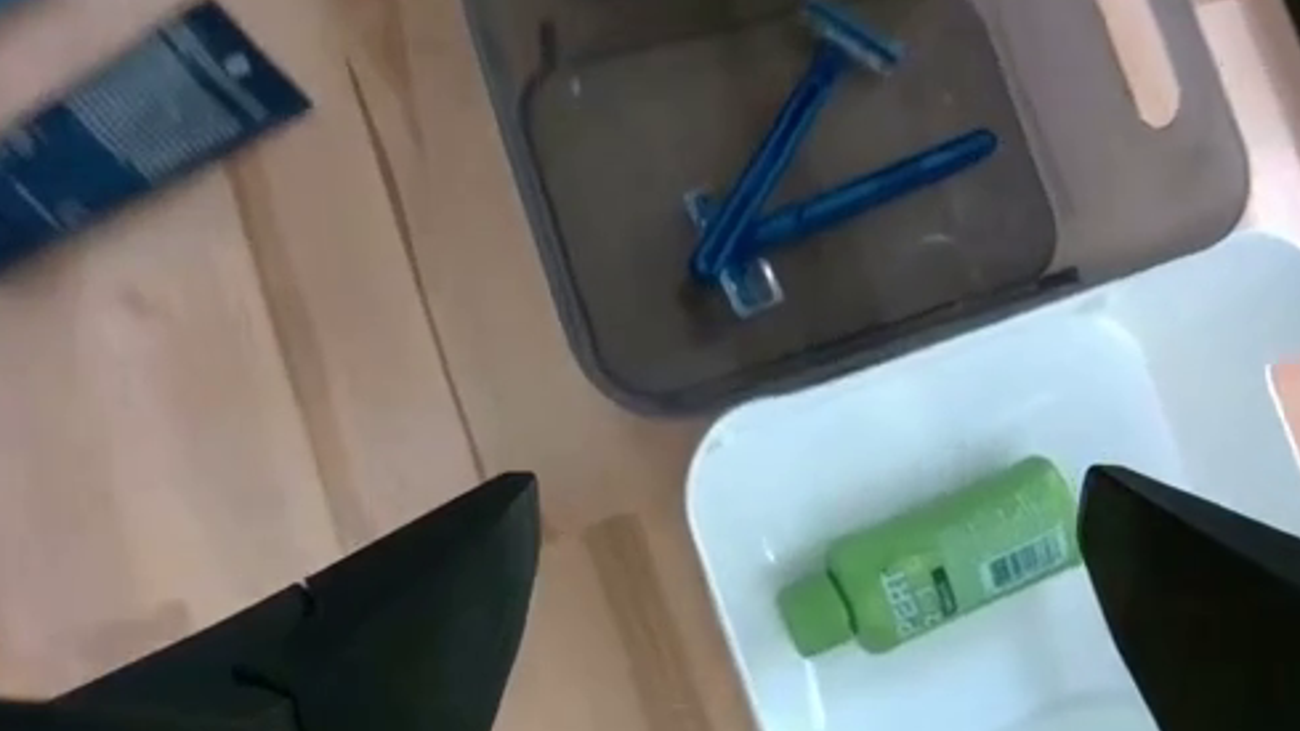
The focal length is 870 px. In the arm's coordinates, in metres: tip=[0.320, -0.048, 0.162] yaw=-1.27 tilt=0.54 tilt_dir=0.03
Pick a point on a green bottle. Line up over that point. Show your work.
Green bottle: at (937, 572)
Where the gripper would land: (698, 515)
Error right in the image ≈ 0.070 m
Error up in the image ≈ -0.018 m
Image right, in the arm's axes = (cos(yaw), sin(yaw)) = (cos(-1.27), sin(-1.27)) = (0.296, -0.955)
Image up, in the arm's axes = (-sin(yaw), cos(yaw)) = (0.955, 0.296)
Move = error right · image right + error up · image up = 0.070 · (0.296, -0.955) + (-0.018) · (0.955, 0.296) = (0.004, -0.072) m
New position = tip + move = (0.320, -0.048) + (0.004, -0.072) = (0.324, -0.120) m
Distance to move = √(0.004² + (-0.072)²) = 0.072 m
Already lined up (within 0.02 m)? 0.072 ≥ 0.02, so no
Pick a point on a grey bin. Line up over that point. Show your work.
Grey bin: at (1179, 163)
Where the gripper would land: (698, 515)
Error right in the image ≈ 0.140 m
Error up in the image ≈ 0.104 m
Image right, in the arm's axes = (cos(yaw), sin(yaw)) = (cos(-1.27), sin(-1.27)) = (0.296, -0.955)
Image up, in the arm's axes = (-sin(yaw), cos(yaw)) = (0.955, 0.296)
Move = error right · image right + error up · image up = 0.140 · (0.296, -0.955) + 0.104 · (0.955, 0.296) = (0.141, -0.103) m
New position = tip + move = (0.320, -0.048) + (0.141, -0.103) = (0.461, -0.151) m
Distance to move = √(0.141² + (-0.103)²) = 0.175 m
Already lined up (within 0.02 m)? 0.175 ≥ 0.02, so no
